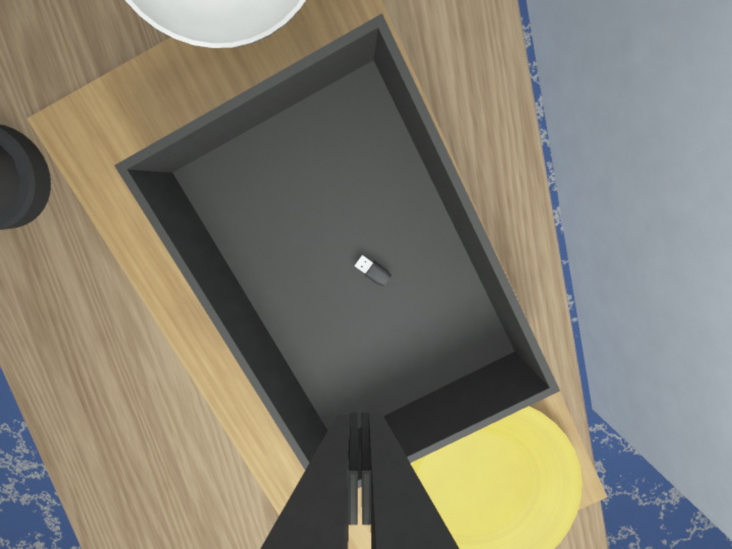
- Please report the distance between the lens and the plug @ [373, 270].
[a] 8.6 inches
[b] 15.5 inches
- [b]
- Could you estimate how far the plate @ [506, 484] is from the camera?
[a] 17.7 inches
[b] 80.8 inches
[c] 37.8 inches
- [a]
- How far is point [246, 408] from where the picture was taken?
[a] 27.2 inches
[b] 10.6 inches
[c] 16.9 inches
[d] 43.5 inches
- [c]
- How far from the camera would you say the bin @ [301, 232] is?
[a] 15.6 inches
[b] 8.7 inches
[c] 27.8 inches
[d] 4.9 inches
- [a]
- What's the length of the vector from point [123, 154] to the bin @ [301, 232]?
[a] 3.9 inches
[b] 6.5 inches
[c] 10.8 inches
- [b]
